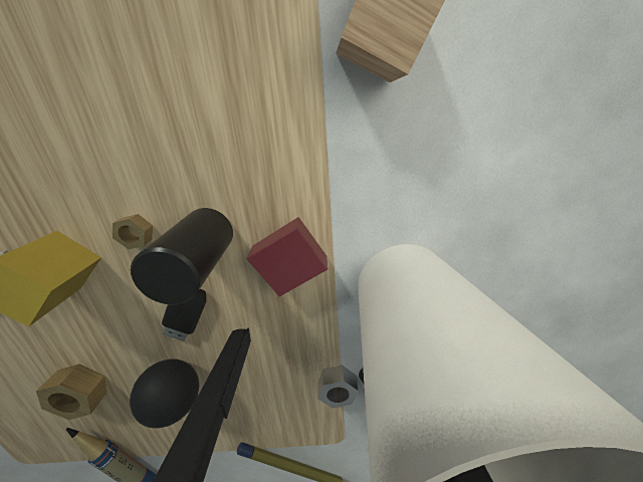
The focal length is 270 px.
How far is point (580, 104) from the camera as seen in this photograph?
0.132m

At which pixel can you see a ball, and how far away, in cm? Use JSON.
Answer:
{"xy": [164, 393], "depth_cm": 16.5}

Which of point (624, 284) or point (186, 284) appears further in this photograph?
point (624, 284)

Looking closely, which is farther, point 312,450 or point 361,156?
point 312,450

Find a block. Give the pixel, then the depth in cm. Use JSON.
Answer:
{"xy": [288, 257], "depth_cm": 14.4}

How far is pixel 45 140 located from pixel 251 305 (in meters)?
0.135

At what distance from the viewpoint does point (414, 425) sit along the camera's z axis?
0.229 feet

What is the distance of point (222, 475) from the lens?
0.260 metres

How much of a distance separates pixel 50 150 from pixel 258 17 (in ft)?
0.394

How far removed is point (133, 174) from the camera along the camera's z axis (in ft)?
0.464

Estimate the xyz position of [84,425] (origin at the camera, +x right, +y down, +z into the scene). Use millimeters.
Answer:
(-194, 151, 225)

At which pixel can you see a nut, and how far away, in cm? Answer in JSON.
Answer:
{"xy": [337, 380], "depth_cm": 19.1}

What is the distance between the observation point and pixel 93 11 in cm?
11.4

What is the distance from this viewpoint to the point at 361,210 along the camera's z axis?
0.153 m

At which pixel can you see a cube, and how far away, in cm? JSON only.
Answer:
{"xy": [388, 34], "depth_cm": 9.7}

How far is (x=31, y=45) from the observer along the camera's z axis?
11.8 cm

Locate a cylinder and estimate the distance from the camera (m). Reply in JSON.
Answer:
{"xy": [182, 257], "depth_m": 0.105}

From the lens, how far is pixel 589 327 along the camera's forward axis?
192 millimetres

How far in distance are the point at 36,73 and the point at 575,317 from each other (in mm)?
334

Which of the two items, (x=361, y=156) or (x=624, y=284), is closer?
(x=361, y=156)

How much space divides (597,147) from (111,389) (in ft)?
1.141

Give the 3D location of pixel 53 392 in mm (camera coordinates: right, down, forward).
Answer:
(-179, 101, 183)

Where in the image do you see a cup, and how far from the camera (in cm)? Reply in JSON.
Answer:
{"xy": [475, 387], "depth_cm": 6.8}
